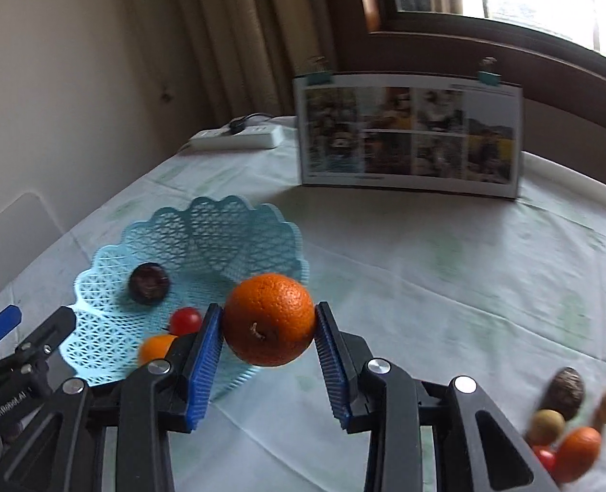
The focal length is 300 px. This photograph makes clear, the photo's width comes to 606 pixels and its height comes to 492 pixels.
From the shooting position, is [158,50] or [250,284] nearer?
[250,284]

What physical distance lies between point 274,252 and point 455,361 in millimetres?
170

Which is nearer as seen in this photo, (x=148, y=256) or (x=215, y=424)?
(x=215, y=424)

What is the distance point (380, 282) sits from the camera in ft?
0.823

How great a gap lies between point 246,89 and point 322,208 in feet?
1.996

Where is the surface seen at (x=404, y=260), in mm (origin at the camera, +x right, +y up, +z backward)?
(95, -14, -265)

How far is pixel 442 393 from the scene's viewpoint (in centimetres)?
7.4

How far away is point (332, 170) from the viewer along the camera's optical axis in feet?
1.190

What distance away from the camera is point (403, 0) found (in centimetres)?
59.2

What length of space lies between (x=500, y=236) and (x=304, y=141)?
0.260m

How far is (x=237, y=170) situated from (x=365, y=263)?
0.897ft

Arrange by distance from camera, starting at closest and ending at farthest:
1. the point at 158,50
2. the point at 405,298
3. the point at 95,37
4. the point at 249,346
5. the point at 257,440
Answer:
the point at 249,346, the point at 257,440, the point at 405,298, the point at 95,37, the point at 158,50

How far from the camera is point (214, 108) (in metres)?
0.818

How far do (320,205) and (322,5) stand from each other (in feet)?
2.130

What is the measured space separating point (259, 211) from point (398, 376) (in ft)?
0.685

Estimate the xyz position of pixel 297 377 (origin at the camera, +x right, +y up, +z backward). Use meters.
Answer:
(-0.002, -0.094, -0.197)

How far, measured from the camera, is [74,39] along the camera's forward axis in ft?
1.437

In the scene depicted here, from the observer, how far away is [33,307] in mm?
270

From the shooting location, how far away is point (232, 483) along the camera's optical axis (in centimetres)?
13.9

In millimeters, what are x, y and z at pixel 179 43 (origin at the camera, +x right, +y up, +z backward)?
(-353, 610, -673)

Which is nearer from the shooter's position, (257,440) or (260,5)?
(257,440)

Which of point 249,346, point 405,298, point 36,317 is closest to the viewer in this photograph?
point 249,346

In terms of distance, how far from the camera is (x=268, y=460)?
152mm
